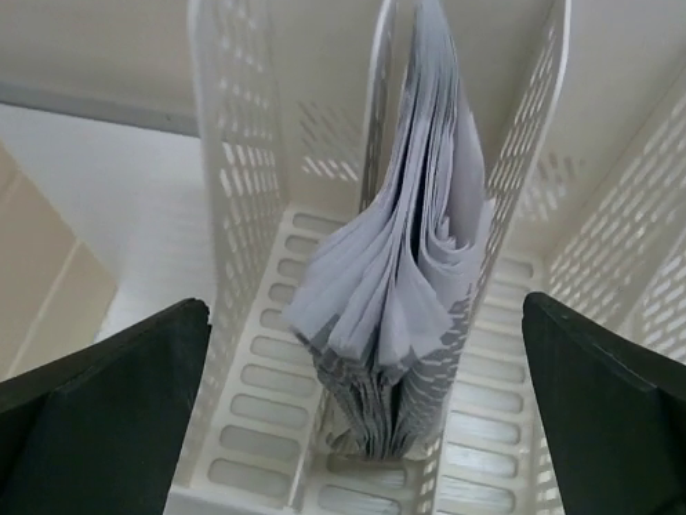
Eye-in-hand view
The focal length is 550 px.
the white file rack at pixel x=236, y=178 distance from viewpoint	329 millimeters
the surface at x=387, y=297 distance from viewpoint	191 millimeters
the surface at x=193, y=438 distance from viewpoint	381 millimeters
